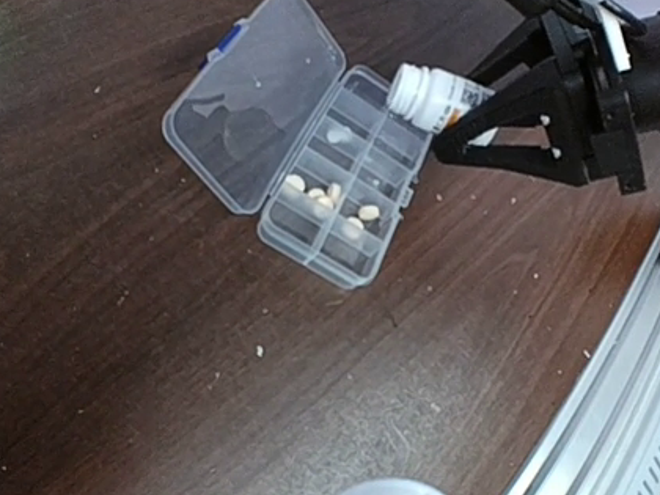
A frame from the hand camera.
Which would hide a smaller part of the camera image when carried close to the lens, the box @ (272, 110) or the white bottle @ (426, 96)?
The white bottle.
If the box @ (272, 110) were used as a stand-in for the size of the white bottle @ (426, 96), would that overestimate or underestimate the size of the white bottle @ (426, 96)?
Overestimate.
